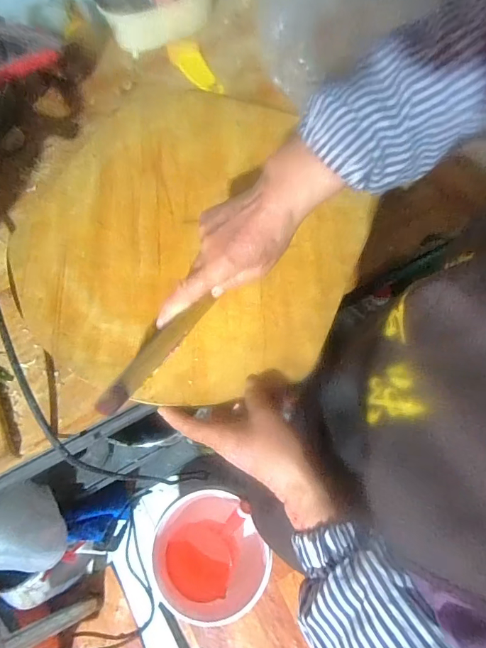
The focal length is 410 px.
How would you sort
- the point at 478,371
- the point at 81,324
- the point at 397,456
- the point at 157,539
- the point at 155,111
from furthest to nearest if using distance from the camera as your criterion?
the point at 157,539 > the point at 155,111 > the point at 81,324 > the point at 397,456 > the point at 478,371

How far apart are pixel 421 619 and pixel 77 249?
43.4cm

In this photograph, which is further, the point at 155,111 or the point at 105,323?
the point at 155,111

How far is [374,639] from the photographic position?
245mm

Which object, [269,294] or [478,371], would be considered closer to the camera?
[478,371]

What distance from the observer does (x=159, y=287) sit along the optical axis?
42.6cm

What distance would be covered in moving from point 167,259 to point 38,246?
14.3 centimetres

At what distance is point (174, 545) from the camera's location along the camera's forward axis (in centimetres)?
84.0

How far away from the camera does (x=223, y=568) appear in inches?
33.39

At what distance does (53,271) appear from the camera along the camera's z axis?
431 mm

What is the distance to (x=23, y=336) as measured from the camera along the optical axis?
1.387 ft

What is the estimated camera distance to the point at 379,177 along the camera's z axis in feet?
1.018

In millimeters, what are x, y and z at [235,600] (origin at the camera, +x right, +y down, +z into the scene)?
(-16, 553, 810)

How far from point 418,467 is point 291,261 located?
0.265 metres

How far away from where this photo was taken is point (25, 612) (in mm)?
740

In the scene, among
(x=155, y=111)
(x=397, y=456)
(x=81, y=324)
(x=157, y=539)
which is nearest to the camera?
(x=397, y=456)

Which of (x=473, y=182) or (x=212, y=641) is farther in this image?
(x=212, y=641)

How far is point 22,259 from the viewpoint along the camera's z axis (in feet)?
1.433

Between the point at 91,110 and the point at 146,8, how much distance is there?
14.2 cm

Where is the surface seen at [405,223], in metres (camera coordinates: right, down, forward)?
(0.185, -0.115, 0.469)

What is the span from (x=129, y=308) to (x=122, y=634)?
2.801 feet

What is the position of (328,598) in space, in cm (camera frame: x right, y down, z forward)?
(5.5, 17.8, 26.3)

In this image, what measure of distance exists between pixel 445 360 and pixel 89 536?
69.2 cm
